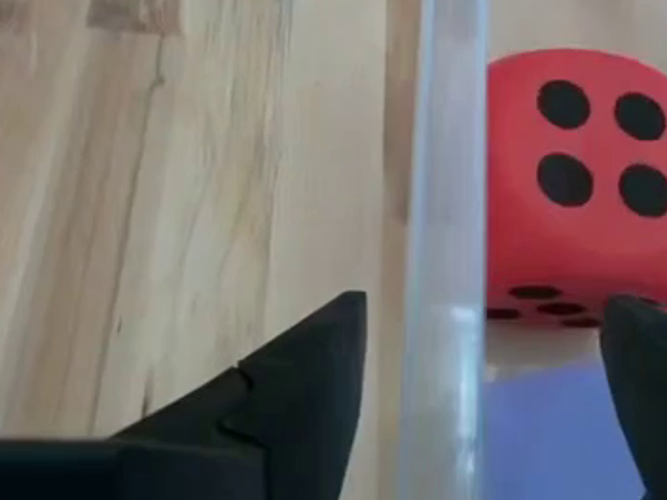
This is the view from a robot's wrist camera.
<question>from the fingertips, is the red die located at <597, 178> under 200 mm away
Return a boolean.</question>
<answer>True</answer>
